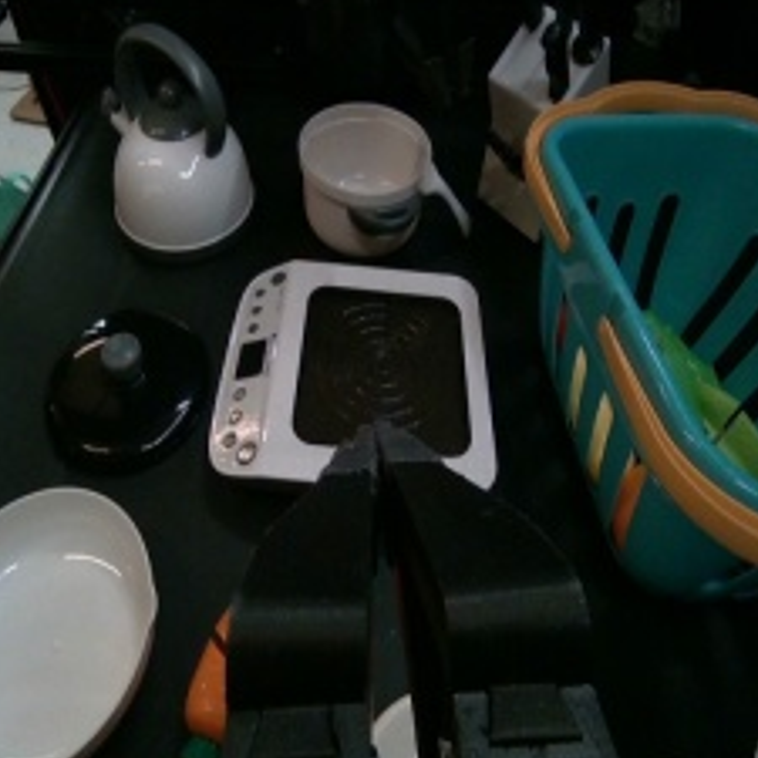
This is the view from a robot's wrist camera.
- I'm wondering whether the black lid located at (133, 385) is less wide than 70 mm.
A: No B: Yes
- A: No
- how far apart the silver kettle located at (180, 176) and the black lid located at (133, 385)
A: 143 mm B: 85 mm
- A: 143 mm
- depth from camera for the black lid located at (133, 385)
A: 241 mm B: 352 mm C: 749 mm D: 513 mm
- B: 352 mm
